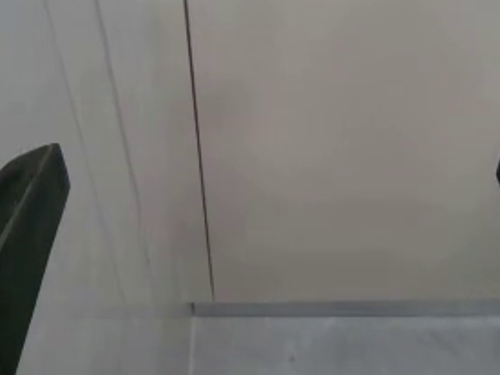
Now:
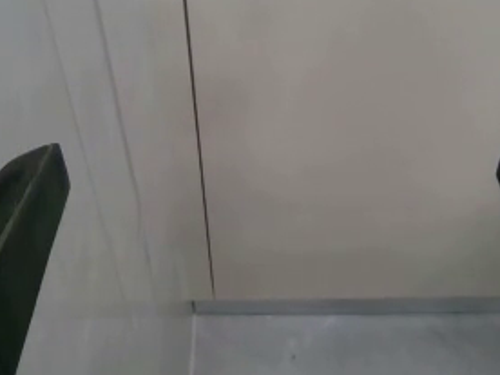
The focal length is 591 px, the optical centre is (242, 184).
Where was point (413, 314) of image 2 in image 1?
[412, 316]
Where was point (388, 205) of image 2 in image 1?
[387, 207]
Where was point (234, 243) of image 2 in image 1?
[234, 244]
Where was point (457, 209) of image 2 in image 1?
[456, 210]
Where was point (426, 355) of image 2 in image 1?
[425, 357]
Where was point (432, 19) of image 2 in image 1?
[431, 21]
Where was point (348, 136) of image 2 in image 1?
[348, 138]
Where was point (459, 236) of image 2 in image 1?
[458, 238]
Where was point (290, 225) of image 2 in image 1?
[290, 226]
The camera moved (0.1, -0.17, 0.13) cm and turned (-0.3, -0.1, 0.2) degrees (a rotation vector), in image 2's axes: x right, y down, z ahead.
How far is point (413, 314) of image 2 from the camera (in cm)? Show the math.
Match in image 1: (412, 316)
Lens distortion: small
Without the rotation = (412, 316) rotated by (0.3, 0.1, -0.2) degrees = (413, 312)
Parallax in y = 312 - 314 = -2 px, too small to triangulate
Depth by eye ≈ 78.6 cm
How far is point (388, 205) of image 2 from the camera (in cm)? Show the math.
Match in image 1: (387, 207)
Lens distortion: small
Without the rotation = (387, 207) rotated by (0.3, 0.1, -0.2) degrees = (388, 203)
Parallax in y = 203 - 205 = -2 px, too small to triangulate
Depth by eye ≈ 58.7 cm
